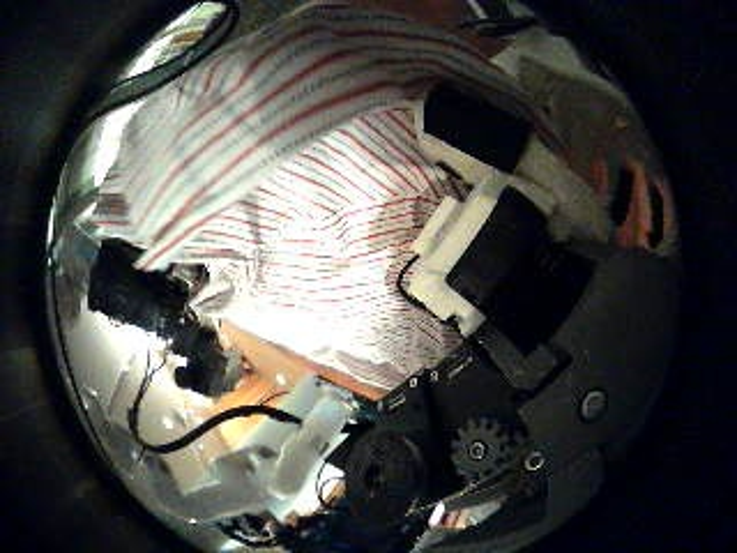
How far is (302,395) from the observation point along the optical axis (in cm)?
89.5

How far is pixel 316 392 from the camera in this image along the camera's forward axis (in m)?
0.92

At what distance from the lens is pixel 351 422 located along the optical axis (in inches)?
17.08

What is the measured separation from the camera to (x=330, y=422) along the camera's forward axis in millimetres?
341

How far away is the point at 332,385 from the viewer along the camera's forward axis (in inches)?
15.58

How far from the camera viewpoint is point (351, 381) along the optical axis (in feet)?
0.80
